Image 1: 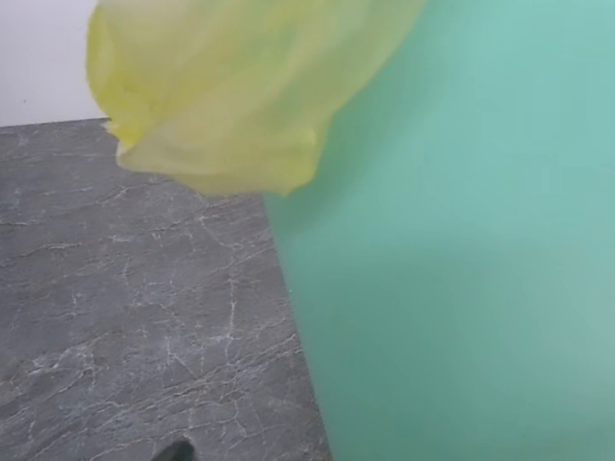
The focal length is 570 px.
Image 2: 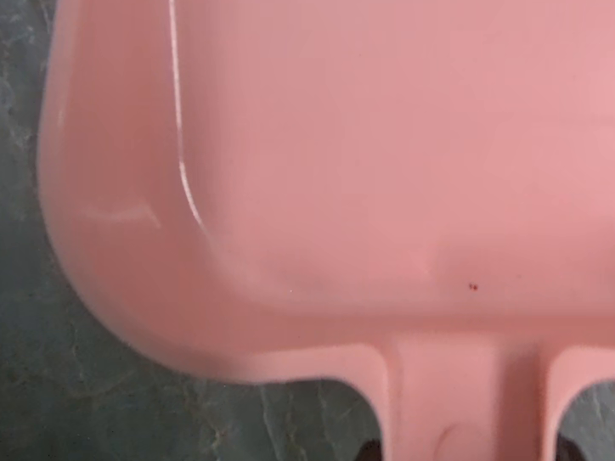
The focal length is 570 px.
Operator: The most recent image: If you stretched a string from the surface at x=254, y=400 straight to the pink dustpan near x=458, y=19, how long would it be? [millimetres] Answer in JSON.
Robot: {"result_mm": 94}
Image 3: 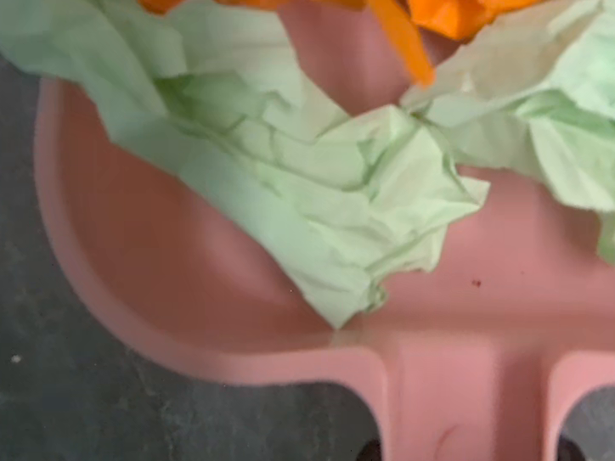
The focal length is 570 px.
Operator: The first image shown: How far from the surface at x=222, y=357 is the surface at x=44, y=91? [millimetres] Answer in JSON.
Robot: {"result_mm": 349}
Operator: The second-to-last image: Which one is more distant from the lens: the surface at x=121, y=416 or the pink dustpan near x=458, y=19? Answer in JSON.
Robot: {"result": "surface at x=121, y=416"}
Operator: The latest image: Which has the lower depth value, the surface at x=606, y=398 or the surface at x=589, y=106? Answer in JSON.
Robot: {"result": "surface at x=589, y=106"}
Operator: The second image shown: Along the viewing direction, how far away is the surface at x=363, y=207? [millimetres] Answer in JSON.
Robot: {"result_mm": 128}
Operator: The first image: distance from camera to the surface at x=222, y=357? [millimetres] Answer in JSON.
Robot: {"result_mm": 302}
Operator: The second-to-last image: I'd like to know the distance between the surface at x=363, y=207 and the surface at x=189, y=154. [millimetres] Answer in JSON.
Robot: {"result_mm": 41}
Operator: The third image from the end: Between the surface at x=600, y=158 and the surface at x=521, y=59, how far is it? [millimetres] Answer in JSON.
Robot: {"result_mm": 25}
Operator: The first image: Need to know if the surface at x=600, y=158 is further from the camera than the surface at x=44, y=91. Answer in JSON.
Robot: {"result": false}
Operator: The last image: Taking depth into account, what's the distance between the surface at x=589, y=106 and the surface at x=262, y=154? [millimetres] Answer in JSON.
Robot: {"result_mm": 54}
